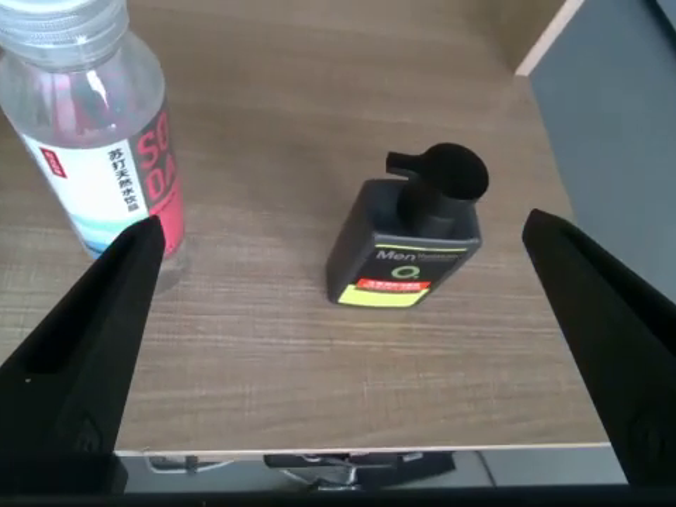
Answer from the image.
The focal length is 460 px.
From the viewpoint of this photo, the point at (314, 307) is 31.6 centimetres away.
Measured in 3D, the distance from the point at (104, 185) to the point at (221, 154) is 17.9 centimetres.
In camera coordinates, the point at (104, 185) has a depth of 17.7 centimetres.
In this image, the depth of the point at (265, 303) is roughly 30.9 centimetres.
